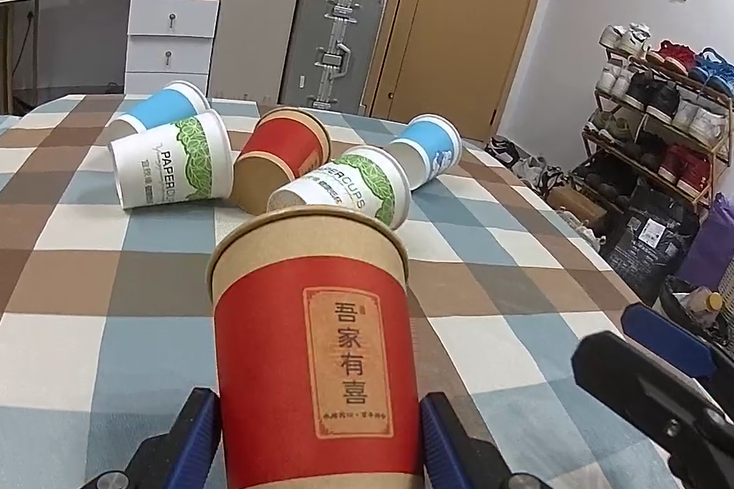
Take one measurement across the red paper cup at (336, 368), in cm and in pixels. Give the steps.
Physical size ~ 5.7 cm
Edges: (218, 379), (414, 361)
Apparent size = sqrt((414 - 218)**2 + (379 - 361)**2) = 197 px
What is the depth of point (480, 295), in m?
0.352
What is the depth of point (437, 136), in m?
0.498
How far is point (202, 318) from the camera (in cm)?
26.9
